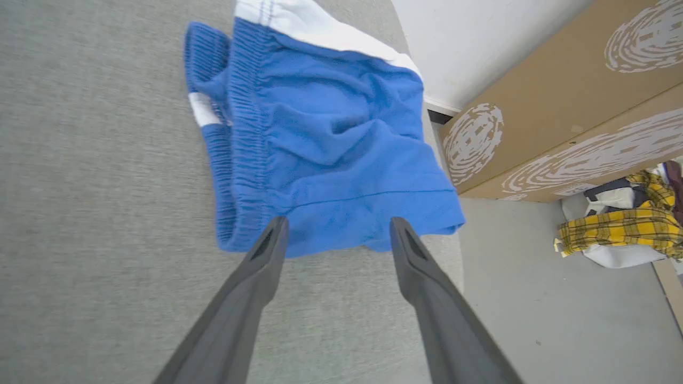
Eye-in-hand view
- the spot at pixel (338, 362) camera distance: 15.8 cm
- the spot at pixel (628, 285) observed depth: 101.9 cm
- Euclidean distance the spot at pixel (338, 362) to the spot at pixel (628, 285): 150.0 cm
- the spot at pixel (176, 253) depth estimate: 13.1 cm
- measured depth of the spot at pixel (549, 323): 76.0 cm
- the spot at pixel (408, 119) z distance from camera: 19.4 cm
